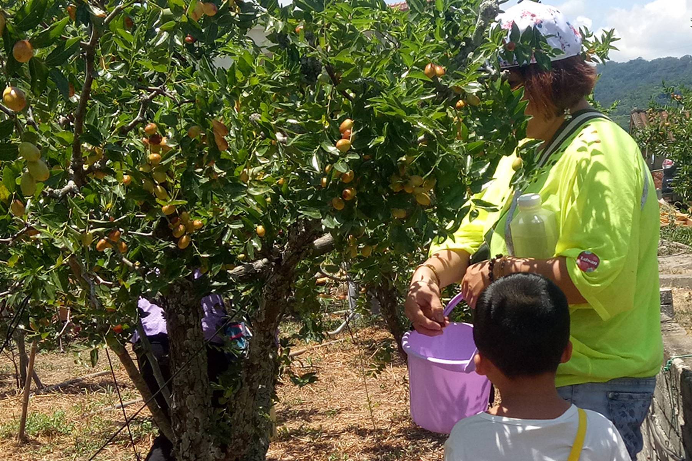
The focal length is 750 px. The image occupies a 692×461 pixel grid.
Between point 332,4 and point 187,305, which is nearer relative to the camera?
point 332,4

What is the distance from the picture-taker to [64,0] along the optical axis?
139 cm

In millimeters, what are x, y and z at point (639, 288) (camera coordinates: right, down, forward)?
(636, 126, 1615)

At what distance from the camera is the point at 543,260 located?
1.59 metres

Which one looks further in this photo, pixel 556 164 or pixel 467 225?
pixel 467 225

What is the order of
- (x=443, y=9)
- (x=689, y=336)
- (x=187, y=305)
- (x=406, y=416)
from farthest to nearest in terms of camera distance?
(x=406, y=416) → (x=689, y=336) → (x=187, y=305) → (x=443, y=9)

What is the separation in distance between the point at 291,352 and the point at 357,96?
578cm

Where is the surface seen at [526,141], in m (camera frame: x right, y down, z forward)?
(0.40, -0.20, 1.66)

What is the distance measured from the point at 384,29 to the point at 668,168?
15633 mm

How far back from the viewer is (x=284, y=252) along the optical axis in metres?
2.27

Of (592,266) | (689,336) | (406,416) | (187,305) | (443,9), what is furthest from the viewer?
(406,416)

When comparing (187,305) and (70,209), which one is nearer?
(70,209)

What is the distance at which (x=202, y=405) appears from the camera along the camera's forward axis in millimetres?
2510

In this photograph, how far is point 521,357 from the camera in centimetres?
147

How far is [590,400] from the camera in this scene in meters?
1.58

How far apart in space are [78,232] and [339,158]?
591 mm

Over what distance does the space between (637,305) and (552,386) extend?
11.5 inches

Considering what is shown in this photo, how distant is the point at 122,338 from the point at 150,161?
1019mm

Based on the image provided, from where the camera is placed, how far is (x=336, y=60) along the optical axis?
59.9 inches

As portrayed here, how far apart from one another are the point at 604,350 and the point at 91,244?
1250 millimetres

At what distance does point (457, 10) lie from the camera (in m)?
1.83

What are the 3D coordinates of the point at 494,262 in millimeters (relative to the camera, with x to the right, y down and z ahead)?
(336, 72, 1686)

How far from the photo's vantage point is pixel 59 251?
173 centimetres
